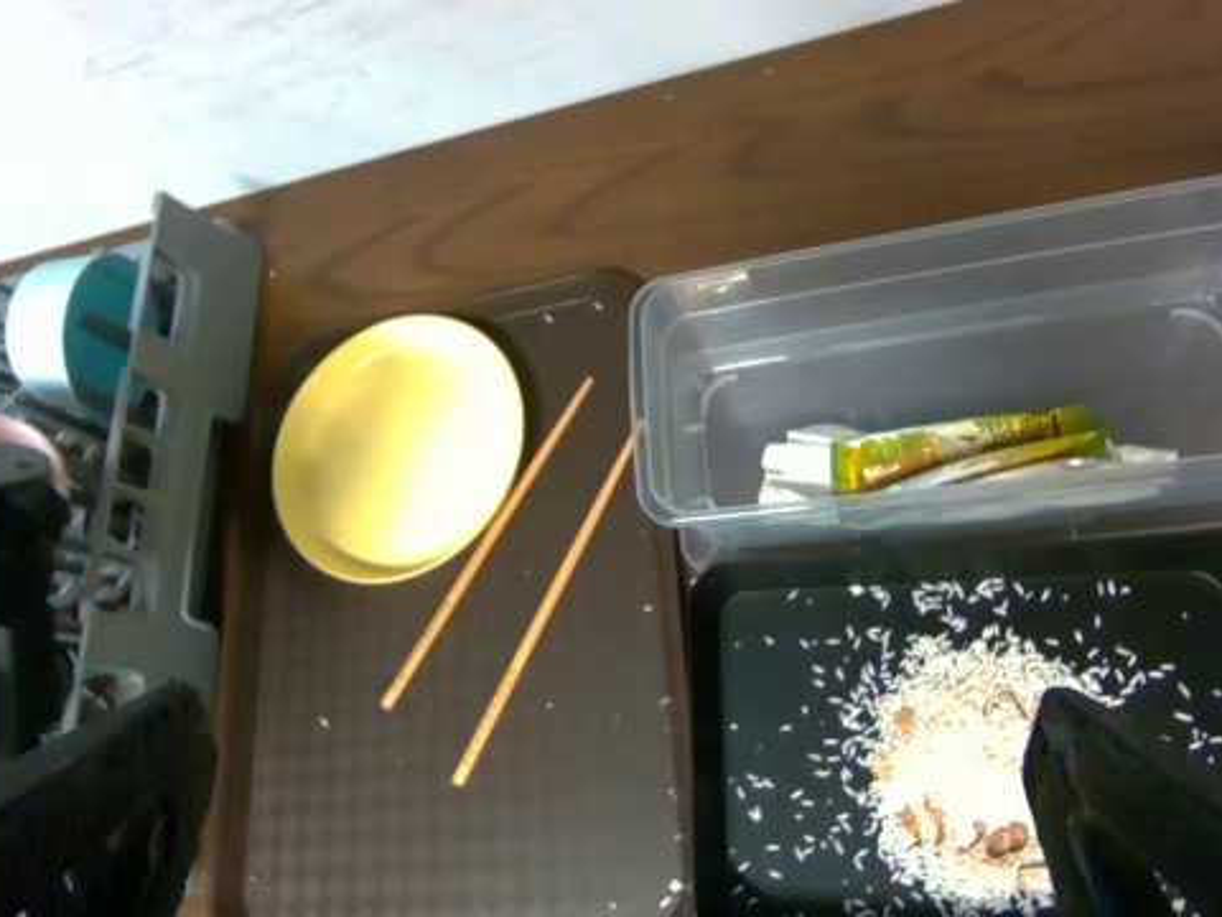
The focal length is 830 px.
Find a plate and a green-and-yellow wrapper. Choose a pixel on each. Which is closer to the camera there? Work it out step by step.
Plate: at (403, 421), depth ≈ 56.9 cm
Green-and-yellow wrapper: at (879, 459), depth ≈ 42.8 cm
Comparison: 42.8 < 56.9
Answer: green-and-yellow wrapper
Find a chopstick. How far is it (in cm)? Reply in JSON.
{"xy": [540, 459], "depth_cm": 52.7}
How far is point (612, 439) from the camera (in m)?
0.518
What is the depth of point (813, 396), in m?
0.483
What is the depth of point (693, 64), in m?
0.597
